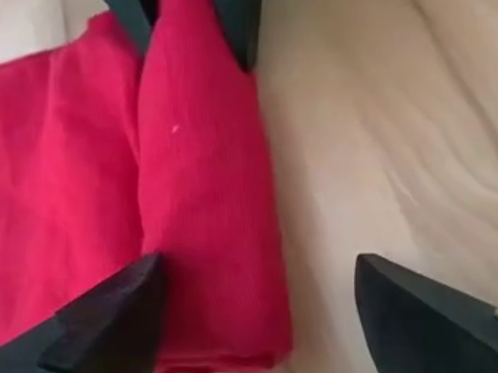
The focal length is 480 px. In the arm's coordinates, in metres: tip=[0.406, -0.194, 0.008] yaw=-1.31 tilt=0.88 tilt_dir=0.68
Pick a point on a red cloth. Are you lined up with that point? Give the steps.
Red cloth: at (80, 162)
Spot straight below the gripper: (267, 290)
Gap right in the image ≈ -0.069 m
Gap up in the image ≈ 0.055 m
Image right, in the arm's axes = (cos(yaw), sin(yaw)) = (cos(-1.31), sin(-1.31)) = (0.258, -0.966)
Image up, in the arm's axes = (-sin(yaw), cos(yaw)) = (0.966, 0.258)
Move = gap right * image right + gap up * image up = -0.069 * (0.258, -0.966) + 0.055 * (0.966, 0.258) = (0.035, 0.081) m
Target = tip + move = (0.406, -0.194) + (0.035, 0.081) = (0.441, -0.113) m
Length of the move = sqrt(0.035^2 + 0.081^2) = 0.088 m
Lined up (within 0.02 m)? 0.088 >= 0.02, so no
